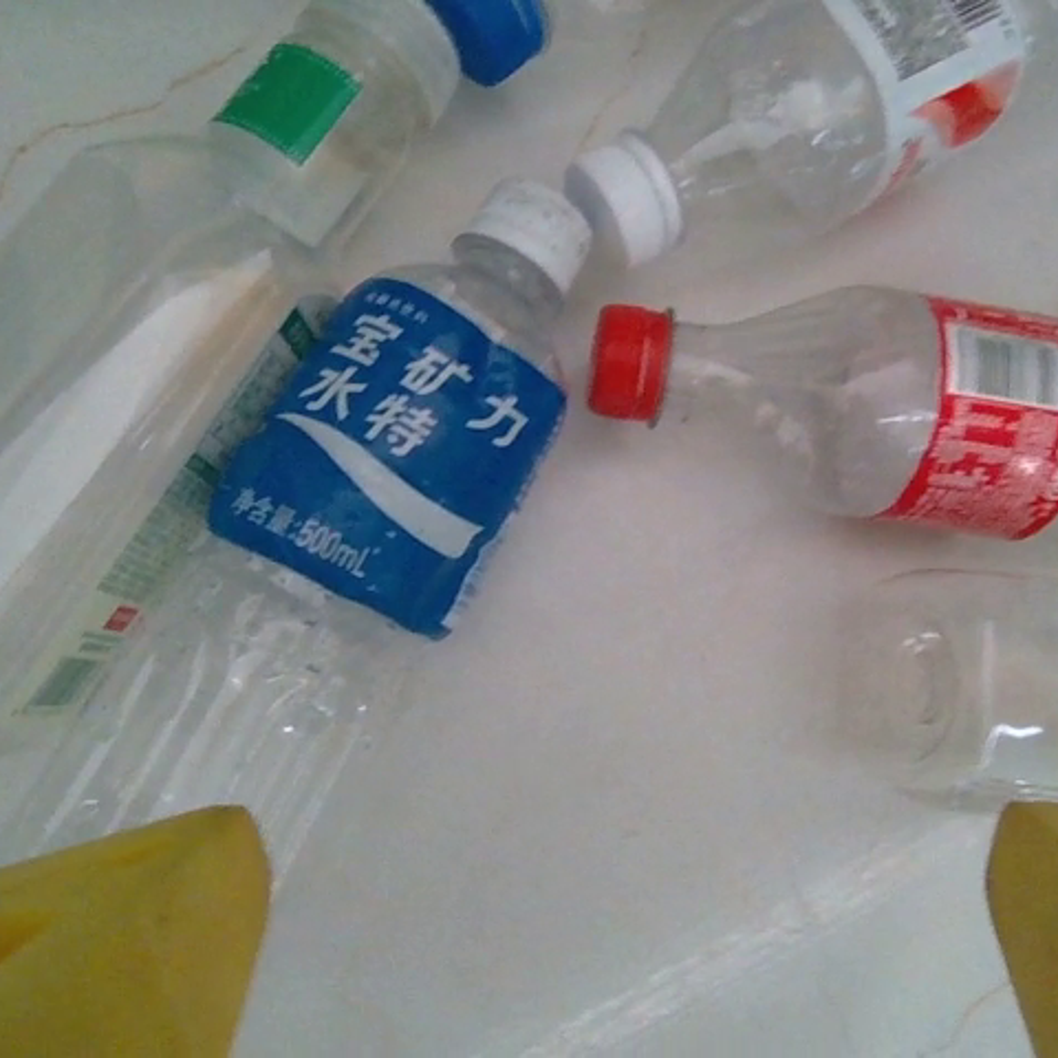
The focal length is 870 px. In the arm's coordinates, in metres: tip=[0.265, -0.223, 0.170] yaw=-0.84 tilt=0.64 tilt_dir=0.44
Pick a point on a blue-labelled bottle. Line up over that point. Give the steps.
Blue-labelled bottle: at (380, 474)
Going straight down, the gripper lands at: (513, 740)
Gap right in the picture ≈ -0.033 m
Gap up in the picture ≈ 0.061 m
Picture right, in the arm's axes = (cos(yaw), sin(yaw)) = (cos(-0.84), sin(-0.84)) = (0.667, -0.745)
Picture up, in the arm's axes = (-sin(yaw), cos(yaw)) = (0.745, 0.667)
Move = gap right × picture right + gap up × picture up = -0.033 × (0.667, -0.745) + 0.061 × (0.745, 0.667) = (0.023, 0.065) m
Goal = tip + move = (0.265, -0.223) + (0.023, 0.065) = (0.288, -0.158) m
Distance to move = √(0.023² + 0.065²) = 0.069 m
Already lined up (within 0.02 m)? 0.069 ≥ 0.02, so no
